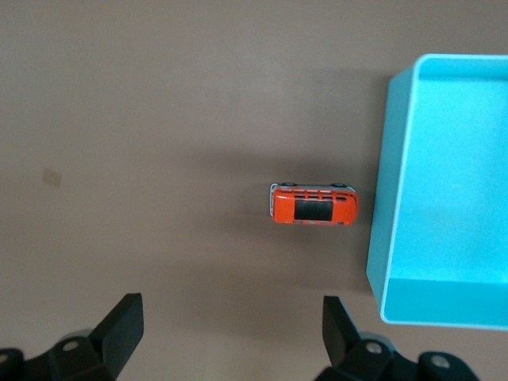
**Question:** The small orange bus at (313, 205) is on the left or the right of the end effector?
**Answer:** right

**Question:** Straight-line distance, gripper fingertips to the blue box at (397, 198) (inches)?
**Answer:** 9.8 inches

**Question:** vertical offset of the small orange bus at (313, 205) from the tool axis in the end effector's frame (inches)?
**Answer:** up: 0.6 inches

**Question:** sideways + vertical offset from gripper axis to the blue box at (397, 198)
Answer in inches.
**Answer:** right: 6.7 inches and up: 1.2 inches

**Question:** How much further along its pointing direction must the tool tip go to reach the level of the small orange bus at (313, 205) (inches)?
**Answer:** 9.0 inches

